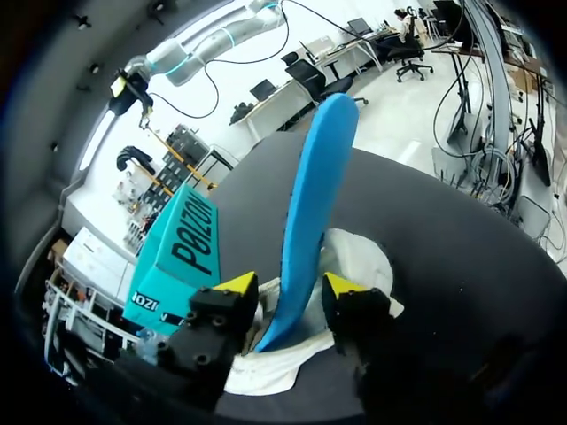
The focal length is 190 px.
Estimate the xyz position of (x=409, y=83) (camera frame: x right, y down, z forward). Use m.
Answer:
(1.664, -1.697, 1.692)

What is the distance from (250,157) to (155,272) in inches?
25.55

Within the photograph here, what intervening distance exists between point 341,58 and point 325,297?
4079 millimetres

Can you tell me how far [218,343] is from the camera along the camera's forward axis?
5.3 cm

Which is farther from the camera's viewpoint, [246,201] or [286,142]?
[286,142]

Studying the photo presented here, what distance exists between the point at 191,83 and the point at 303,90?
1893 millimetres

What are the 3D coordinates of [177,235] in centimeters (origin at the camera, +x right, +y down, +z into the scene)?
(-24.7, 6.0, 36.6)

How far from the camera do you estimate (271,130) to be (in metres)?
2.981

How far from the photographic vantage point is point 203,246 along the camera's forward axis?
1.383 feet

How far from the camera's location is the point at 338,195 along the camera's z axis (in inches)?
12.65

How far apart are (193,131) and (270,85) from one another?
4.541 ft

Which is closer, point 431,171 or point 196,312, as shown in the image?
point 196,312

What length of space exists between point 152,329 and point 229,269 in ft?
1.031

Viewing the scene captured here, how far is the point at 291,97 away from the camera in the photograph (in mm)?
2818

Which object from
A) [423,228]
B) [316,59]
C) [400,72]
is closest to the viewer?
[423,228]

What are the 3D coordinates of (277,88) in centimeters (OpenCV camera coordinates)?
(-14.2, -180.7, 238.4)

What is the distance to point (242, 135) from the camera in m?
2.799

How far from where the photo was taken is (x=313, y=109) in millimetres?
2990

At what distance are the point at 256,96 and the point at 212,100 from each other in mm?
693

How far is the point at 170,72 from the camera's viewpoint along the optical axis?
376 millimetres

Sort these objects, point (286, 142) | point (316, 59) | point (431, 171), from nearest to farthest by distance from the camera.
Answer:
point (286, 142) → point (431, 171) → point (316, 59)

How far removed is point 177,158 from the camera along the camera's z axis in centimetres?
223.4

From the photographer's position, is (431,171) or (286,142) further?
(431,171)
